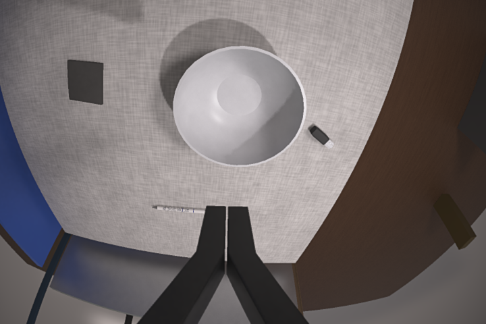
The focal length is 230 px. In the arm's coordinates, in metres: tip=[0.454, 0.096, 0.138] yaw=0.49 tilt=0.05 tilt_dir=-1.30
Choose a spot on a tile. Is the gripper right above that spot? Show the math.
Tile: pixel (86, 81)
Spot straight below the gripper: (232, 83)
Gap right in the picture ≈ -0.218 m
Gap up in the picture ≈ 0.013 m
Picture right, in the arm's axes = (cos(yaw), sin(yaw)) = (cos(0.49), sin(0.49)) = (0.882, 0.471)
Picture up, in the arm's axes = (-sin(yaw), cos(yaw)) = (-0.471, 0.882)
Move = gap right × picture right + gap up × picture up = -0.218 × (0.882, 0.471) + 0.013 × (-0.471, 0.882) = (-0.198, -0.091) m
New position = tip + move = (0.454, 0.096) + (-0.198, -0.091) = (0.256, 0.005) m
Length of the move = √((-0.198)² + (-0.091)²) = 0.218 m
Lined up (within 0.02 m)? 0.218 ≥ 0.02, so no
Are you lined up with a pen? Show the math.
Pen: pixel (179, 209)
Spot straight below the gripper: (232, 83)
Gap right in the picture ≈ -0.095 m
Gap up in the picture ≈ -0.251 m
Picture right, in the arm's axes = (cos(yaw), sin(yaw)) = (cos(0.49), sin(0.49)) = (0.882, 0.471)
Picture up, in the arm's axes = (-sin(yaw), cos(yaw)) = (-0.471, 0.882)
Move = gap right × picture right + gap up × picture up = -0.095 × (0.882, 0.471) + (-0.251) × (-0.471, 0.882) = (0.034, -0.266) m
New position = tip + move = (0.454, 0.096) + (0.034, -0.266) = (0.488, -0.170) m
Length of the move = √(0.034² + (-0.266)²) = 0.268 m
Lined up (within 0.02 m)? 0.268 ≥ 0.02, so no
